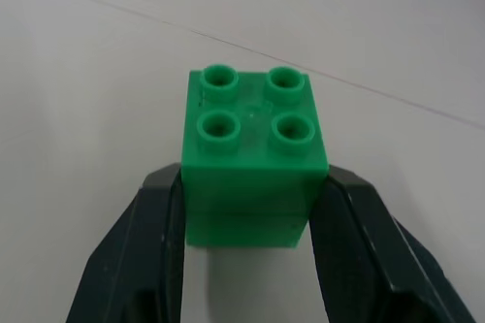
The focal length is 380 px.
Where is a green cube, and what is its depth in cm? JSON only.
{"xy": [252, 159], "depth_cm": 8.1}
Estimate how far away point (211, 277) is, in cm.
9.4
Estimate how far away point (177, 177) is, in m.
0.082
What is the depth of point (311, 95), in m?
0.094
